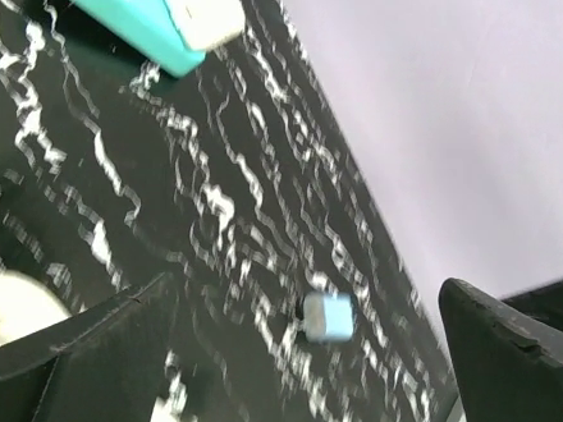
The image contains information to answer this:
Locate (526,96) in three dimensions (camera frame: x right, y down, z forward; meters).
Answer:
(0.289, -0.135, 0.573)

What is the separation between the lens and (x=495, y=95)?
591 mm

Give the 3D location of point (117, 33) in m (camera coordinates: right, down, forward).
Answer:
(-0.134, -0.145, 0.423)

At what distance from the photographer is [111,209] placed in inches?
15.08

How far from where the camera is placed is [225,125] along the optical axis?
1.650 feet

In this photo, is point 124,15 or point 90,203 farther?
point 124,15

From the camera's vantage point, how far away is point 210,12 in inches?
17.00

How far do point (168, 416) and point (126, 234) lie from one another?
0.137 meters

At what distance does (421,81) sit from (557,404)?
60.6cm

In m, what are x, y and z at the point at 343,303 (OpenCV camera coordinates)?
(0.063, 0.094, 0.500)

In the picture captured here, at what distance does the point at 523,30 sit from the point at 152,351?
580 millimetres

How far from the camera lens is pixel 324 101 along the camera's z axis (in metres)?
0.656

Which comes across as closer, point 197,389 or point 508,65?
point 197,389

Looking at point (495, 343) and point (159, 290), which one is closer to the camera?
point (495, 343)

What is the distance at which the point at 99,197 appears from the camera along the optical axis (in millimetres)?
378

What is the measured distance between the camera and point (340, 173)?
0.628 meters

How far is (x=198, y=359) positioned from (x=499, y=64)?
1.557 ft

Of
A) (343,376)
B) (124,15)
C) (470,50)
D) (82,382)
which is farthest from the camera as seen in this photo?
(470,50)

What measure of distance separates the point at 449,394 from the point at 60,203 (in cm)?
54.1

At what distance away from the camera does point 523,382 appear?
9.0 centimetres

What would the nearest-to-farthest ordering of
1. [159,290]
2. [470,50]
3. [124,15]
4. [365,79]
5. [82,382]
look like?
[82,382] → [159,290] → [124,15] → [470,50] → [365,79]

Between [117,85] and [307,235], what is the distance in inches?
9.42

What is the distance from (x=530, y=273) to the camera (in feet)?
2.056
